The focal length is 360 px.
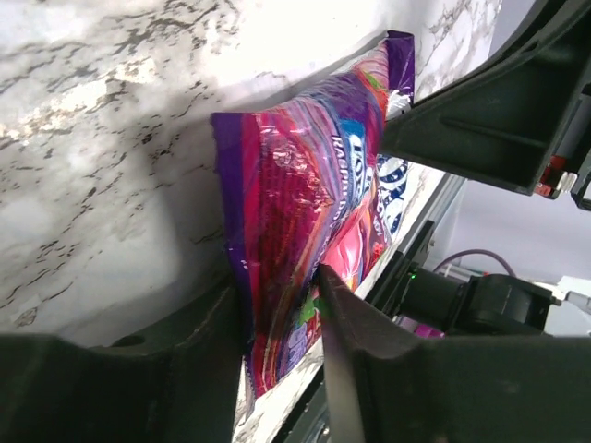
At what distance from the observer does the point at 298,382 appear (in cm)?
26.1

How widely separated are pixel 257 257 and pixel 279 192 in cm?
2.2

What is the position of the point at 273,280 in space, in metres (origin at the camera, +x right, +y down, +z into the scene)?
(-0.008, 0.018, 0.122)

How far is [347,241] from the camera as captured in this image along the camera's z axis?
15.6 centimetres

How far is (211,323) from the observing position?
3.42 inches

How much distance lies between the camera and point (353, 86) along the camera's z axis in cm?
14.8

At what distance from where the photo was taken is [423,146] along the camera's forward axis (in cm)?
17.9

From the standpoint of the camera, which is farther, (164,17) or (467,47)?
(467,47)

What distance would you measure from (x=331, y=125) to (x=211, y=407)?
95 millimetres

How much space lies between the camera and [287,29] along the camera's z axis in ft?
0.414

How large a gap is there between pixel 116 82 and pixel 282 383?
20.6 cm

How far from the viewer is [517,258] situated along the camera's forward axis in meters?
0.708

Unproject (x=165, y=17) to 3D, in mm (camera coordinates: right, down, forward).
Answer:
(-32, -51, 88)

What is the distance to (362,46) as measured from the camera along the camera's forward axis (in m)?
0.175

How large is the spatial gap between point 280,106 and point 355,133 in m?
0.034

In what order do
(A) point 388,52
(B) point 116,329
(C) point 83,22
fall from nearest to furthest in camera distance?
(C) point 83,22 → (B) point 116,329 → (A) point 388,52

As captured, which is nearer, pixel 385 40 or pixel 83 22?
pixel 83 22

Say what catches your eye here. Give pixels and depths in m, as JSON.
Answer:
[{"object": "bag", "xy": [314, 203], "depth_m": 0.116}]
